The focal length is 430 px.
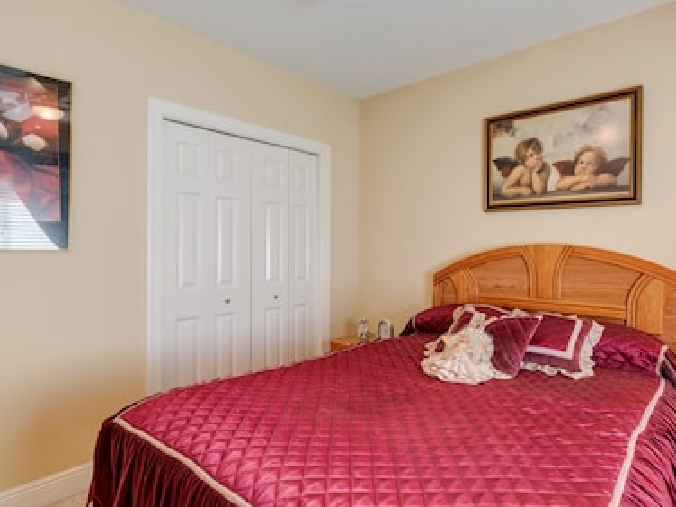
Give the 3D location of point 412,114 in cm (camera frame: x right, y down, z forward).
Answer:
(62, -110, 327)

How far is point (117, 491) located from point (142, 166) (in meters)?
1.74

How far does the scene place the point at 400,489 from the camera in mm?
972

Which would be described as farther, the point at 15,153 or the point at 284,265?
the point at 284,265

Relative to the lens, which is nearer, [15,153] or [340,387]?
[340,387]

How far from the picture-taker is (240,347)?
10.2ft

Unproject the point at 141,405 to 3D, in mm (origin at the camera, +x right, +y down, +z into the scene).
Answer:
(-661, 529, 1632)

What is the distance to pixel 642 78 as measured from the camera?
208 centimetres

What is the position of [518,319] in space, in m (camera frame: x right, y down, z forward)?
(0.94, 0.34, 2.08)

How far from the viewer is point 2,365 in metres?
2.24

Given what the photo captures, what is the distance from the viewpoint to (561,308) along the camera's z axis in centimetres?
235

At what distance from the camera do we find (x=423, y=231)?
3.20m

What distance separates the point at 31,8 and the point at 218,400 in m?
2.09

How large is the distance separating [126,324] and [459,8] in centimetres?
253

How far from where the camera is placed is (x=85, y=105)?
2.43 metres

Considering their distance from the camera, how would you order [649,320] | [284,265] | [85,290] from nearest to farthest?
[649,320], [85,290], [284,265]

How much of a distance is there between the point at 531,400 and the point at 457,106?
7.16 feet

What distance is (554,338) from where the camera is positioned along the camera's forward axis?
1.91 metres

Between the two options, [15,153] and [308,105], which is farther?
[308,105]

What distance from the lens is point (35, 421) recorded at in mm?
2337

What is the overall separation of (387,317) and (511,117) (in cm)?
179

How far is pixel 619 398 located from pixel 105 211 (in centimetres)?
262

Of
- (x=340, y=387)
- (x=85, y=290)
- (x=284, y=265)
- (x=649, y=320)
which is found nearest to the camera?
(x=340, y=387)
